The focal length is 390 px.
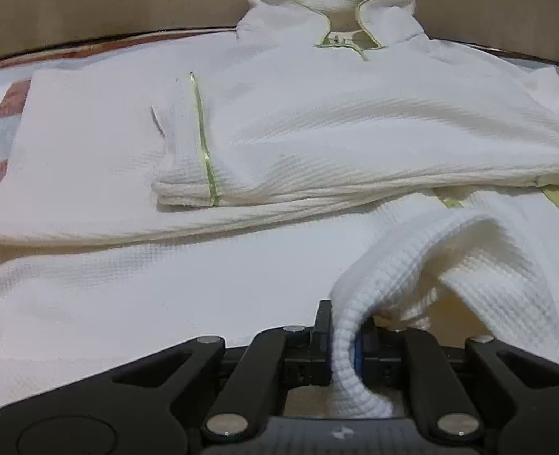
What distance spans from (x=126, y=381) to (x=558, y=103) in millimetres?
474

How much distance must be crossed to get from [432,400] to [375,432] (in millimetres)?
13

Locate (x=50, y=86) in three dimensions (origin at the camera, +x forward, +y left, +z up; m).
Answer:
(0.314, 0.225, 0.130)

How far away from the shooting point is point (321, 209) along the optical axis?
0.230 m

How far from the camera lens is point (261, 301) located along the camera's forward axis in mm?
194

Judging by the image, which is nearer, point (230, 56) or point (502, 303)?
point (502, 303)

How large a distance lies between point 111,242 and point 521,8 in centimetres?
55.6

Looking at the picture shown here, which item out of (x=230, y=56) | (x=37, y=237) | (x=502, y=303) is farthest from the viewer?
(x=230, y=56)

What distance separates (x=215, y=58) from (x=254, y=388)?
0.328 meters

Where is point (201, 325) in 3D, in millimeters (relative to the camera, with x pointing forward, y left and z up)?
(185, 39, -47)

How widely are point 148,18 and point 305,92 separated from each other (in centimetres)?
22.5

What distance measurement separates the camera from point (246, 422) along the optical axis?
0.064 metres

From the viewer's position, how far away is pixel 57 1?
12.76 inches

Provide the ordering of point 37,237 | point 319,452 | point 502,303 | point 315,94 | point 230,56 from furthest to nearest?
point 230,56 → point 315,94 → point 37,237 → point 502,303 → point 319,452

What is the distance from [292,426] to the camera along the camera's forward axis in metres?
0.063

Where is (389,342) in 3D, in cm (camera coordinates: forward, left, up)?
(10.5, -3.1, -3.3)

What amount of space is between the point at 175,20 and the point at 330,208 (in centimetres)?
30.0

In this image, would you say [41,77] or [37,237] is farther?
[41,77]

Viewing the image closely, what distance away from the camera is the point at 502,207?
0.752 feet

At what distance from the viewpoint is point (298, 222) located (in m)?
0.231

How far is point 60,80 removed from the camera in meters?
0.320

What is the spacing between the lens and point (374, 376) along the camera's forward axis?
0.323ft
